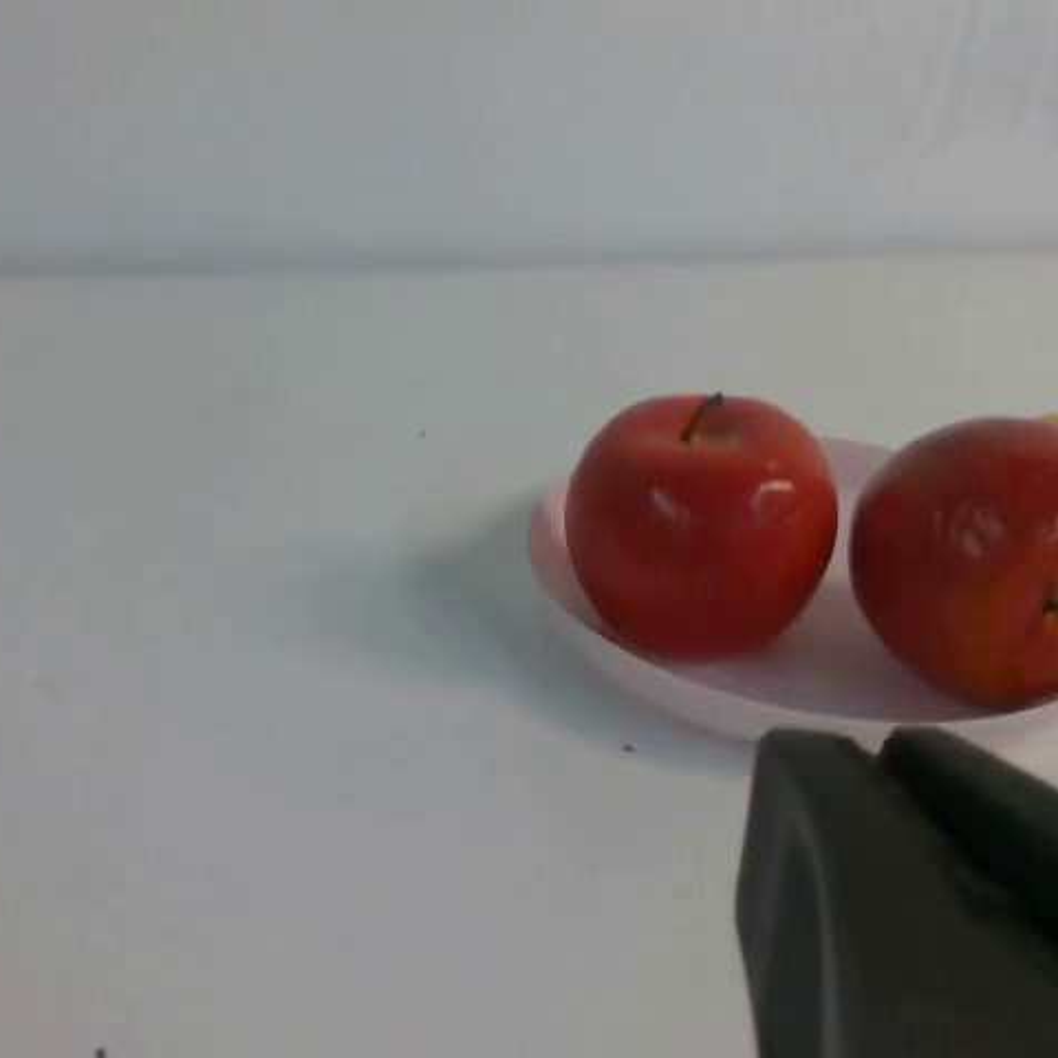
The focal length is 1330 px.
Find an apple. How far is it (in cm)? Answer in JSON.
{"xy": [699, 501], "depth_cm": 37.6}
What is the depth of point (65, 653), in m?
0.43
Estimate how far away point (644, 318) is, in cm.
69.6
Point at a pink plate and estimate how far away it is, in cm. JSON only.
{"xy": [827, 677], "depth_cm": 40.6}
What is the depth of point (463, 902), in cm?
33.2
